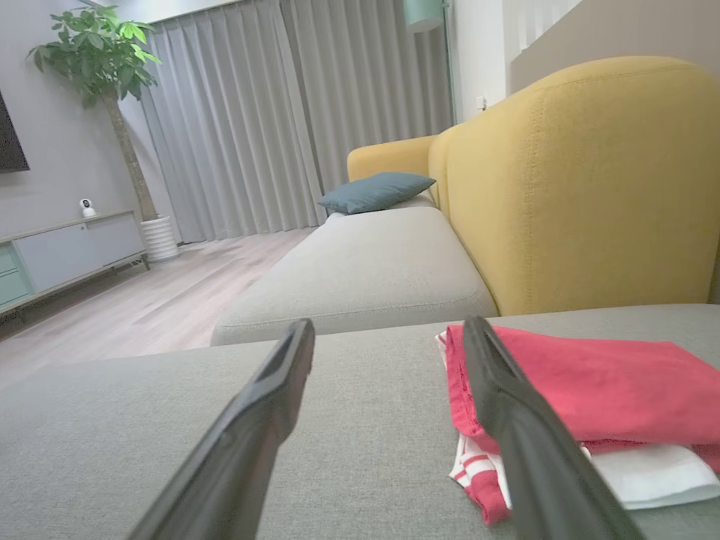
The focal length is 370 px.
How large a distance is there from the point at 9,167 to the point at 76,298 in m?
0.902

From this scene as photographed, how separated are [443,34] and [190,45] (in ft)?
7.730

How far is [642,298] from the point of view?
534 millimetres

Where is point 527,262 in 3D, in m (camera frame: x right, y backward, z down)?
(0.263, -0.568, -0.011)

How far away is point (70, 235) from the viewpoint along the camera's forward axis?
8.132ft

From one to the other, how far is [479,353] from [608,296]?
1.877 feet

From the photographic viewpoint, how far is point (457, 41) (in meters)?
2.939

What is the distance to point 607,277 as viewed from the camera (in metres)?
0.531

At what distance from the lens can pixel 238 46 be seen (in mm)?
3643

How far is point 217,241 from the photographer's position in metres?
4.106

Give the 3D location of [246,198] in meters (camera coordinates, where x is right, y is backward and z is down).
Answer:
(-1.190, -4.038, -0.746)

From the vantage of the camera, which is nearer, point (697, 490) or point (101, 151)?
point (697, 490)

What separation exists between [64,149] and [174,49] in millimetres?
1487

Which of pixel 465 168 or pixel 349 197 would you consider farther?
pixel 349 197

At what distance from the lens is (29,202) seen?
2.624 meters

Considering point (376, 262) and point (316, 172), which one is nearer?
point (376, 262)

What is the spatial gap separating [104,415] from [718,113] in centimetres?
83.6

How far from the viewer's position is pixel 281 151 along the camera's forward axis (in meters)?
3.858

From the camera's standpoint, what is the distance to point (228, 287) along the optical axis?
221.6cm

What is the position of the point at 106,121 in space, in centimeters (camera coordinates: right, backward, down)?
(-219.9, -340.0, -129.1)

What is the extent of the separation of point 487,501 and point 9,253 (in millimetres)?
2766

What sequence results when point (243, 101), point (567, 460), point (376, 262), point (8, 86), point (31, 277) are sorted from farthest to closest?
point (243, 101) > point (8, 86) > point (31, 277) > point (376, 262) > point (567, 460)

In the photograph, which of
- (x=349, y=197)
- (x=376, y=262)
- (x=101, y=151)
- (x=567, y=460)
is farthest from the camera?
(x=101, y=151)
